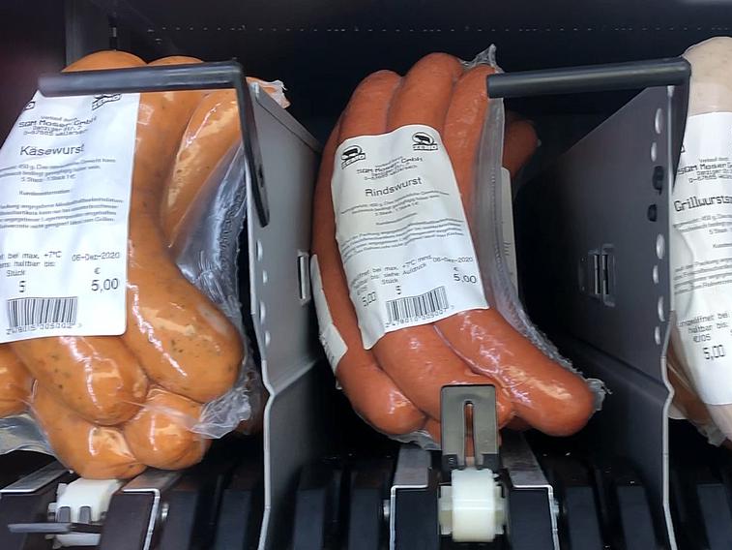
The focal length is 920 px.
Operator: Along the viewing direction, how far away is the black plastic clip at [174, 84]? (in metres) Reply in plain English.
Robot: Looks like 0.292 meters.
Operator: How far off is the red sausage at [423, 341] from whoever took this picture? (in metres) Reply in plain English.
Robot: Its depth is about 0.355 meters.
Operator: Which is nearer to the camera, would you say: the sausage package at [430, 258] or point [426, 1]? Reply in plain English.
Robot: That would be the sausage package at [430, 258].
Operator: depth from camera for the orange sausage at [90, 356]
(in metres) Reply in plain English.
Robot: Close to 0.325 meters.
